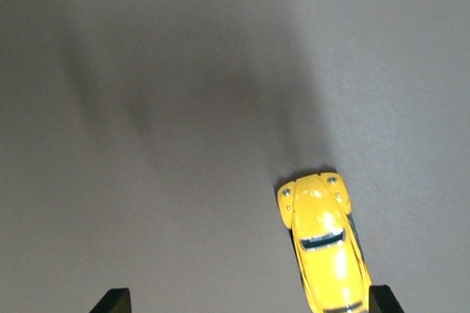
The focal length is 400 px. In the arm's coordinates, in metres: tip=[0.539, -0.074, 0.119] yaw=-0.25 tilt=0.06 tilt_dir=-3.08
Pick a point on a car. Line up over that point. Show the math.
Car: at (324, 249)
Where the gripper would land: (271, 204)
Gap right in the image ~ 0.036 m
Gap up in the image ~ -0.017 m
Image right, in the arm's axes = (cos(yaw), sin(yaw)) = (cos(-0.25), sin(-0.25)) = (0.969, -0.247)
Image up, in the arm's axes = (-sin(yaw), cos(yaw)) = (0.247, 0.969)
Move = gap right * image right + gap up * image up = 0.036 * (0.969, -0.247) + (-0.017) * (0.247, 0.969) = (0.031, -0.025) m
New position = tip + move = (0.539, -0.074) + (0.031, -0.025) = (0.570, -0.099) m
Length of the move = sqrt(0.031**2 + (-0.025)**2) = 0.040 m
Lined up before the move (within 0.02 m)? 0.040 >= 0.02, so no
